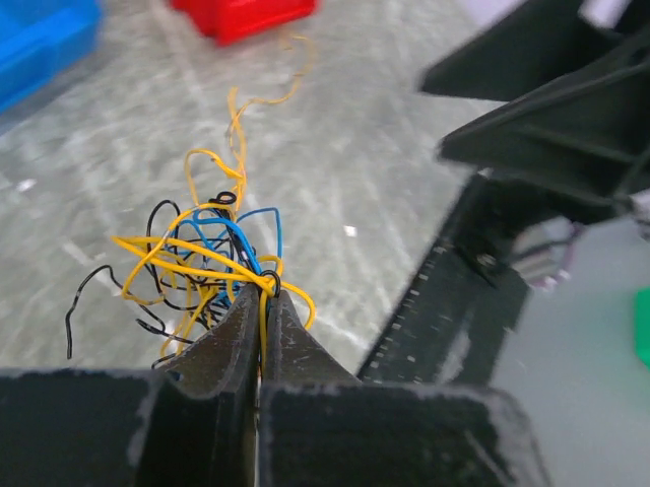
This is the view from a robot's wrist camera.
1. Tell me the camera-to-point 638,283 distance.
around 65.5 centimeters
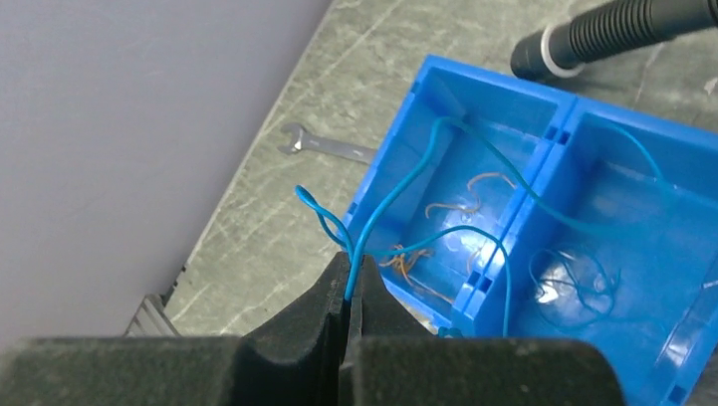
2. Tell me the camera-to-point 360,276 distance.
around 11.6 centimeters
